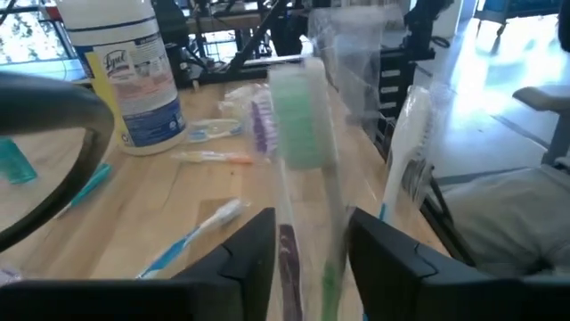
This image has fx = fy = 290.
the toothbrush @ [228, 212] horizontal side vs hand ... left
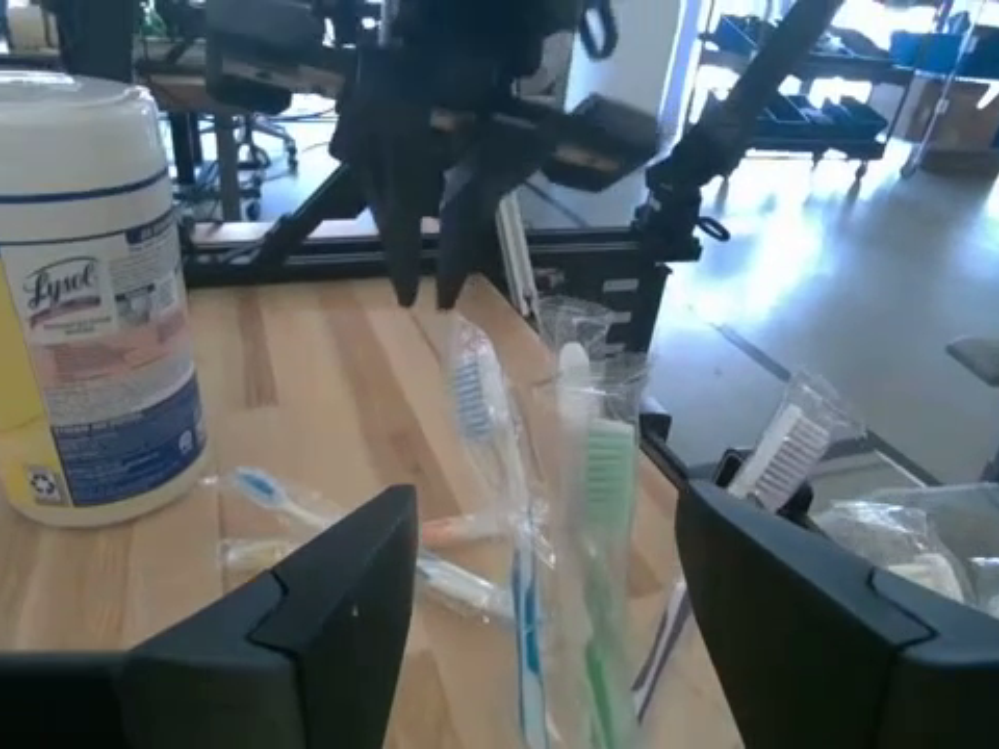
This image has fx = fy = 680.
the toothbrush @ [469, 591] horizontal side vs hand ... left
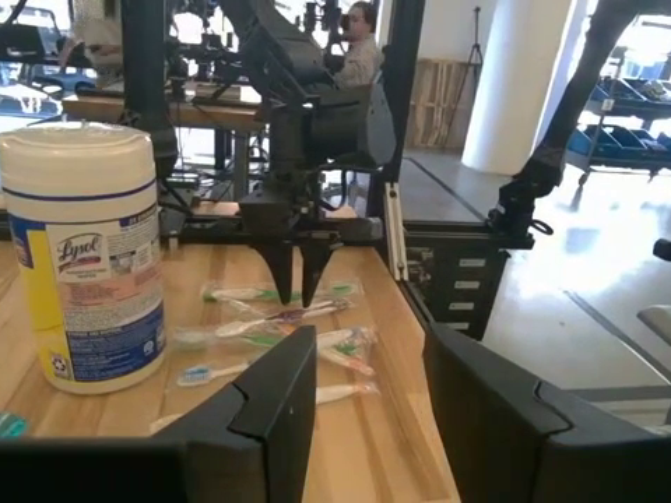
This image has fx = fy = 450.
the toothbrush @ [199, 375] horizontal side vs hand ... left
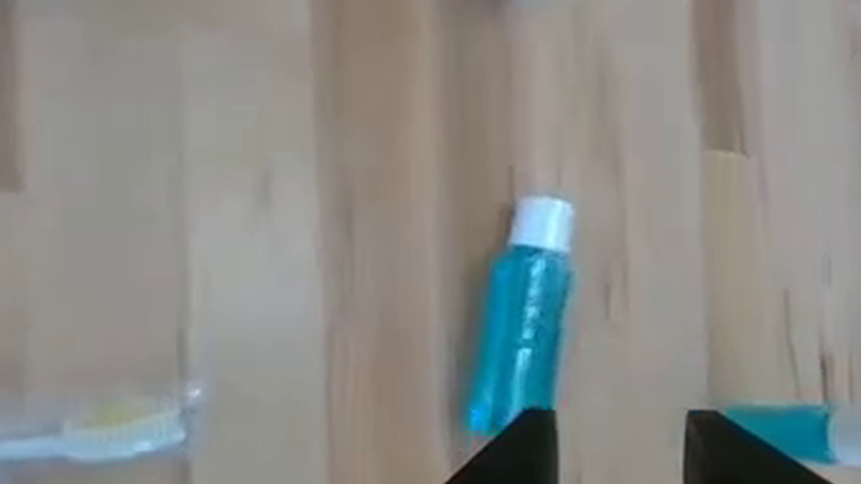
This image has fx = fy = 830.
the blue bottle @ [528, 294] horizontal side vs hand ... left
